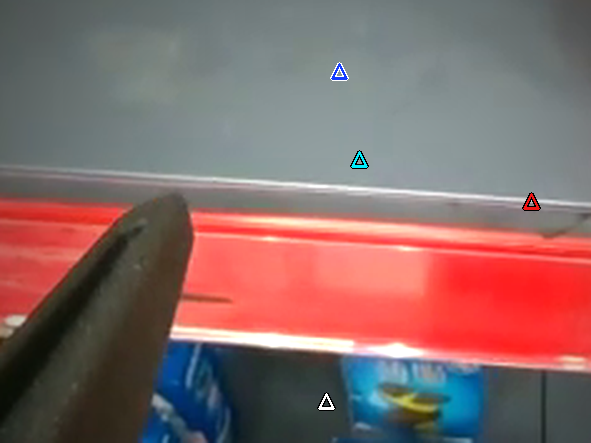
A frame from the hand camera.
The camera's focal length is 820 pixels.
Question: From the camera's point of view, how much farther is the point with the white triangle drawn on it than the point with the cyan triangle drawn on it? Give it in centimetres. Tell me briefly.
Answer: It's 40 cm farther away.

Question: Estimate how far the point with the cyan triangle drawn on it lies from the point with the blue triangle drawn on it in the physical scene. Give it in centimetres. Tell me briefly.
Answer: That's roughly 4 cm.

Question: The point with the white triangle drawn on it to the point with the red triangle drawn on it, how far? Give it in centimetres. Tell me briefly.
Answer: The distance is about 45 cm.

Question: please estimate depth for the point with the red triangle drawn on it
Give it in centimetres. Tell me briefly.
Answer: I'd estimate 23 cm.

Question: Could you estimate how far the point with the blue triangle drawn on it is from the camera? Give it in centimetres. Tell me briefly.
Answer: I'd estimate 28 cm.

